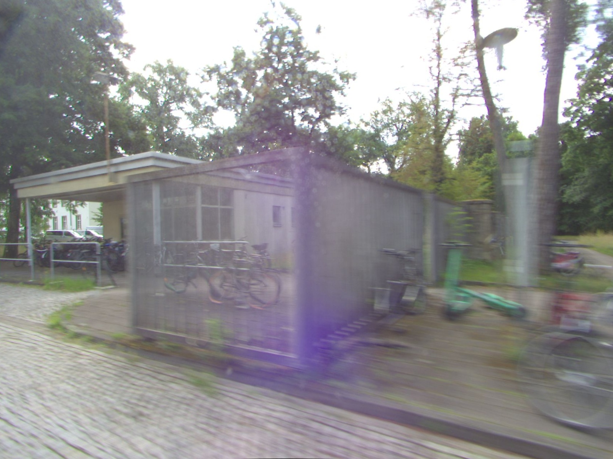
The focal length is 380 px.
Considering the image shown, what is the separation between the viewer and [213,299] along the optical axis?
7341 mm

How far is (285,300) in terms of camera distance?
736cm

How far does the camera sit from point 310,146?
380 centimetres

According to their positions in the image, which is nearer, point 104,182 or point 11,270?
point 104,182

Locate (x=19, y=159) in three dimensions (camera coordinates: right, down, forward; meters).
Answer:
(-15.14, -3.55, 19.05)

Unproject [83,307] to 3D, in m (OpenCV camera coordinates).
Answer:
(-4.22, 1.43, 6.85)

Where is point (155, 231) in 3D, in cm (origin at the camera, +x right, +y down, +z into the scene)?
(-197, 3, 479)

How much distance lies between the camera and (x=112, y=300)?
24.8 ft

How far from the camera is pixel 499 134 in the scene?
619 cm

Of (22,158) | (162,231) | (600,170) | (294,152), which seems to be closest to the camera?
(294,152)

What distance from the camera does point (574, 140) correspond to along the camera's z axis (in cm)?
4112

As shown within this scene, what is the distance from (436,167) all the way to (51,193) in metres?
23.4

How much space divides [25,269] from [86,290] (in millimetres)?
7649

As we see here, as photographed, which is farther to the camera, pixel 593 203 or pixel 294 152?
pixel 593 203

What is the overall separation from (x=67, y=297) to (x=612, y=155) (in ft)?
164

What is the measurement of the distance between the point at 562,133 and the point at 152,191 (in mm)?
9166

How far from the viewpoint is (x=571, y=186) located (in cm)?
5000

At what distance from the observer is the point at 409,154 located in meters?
26.1

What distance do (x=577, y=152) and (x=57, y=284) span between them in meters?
45.8

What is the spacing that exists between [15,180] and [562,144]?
20.3 metres

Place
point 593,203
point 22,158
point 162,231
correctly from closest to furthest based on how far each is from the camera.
point 162,231, point 22,158, point 593,203

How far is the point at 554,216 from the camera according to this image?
29.4 feet

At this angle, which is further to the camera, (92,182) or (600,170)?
(600,170)
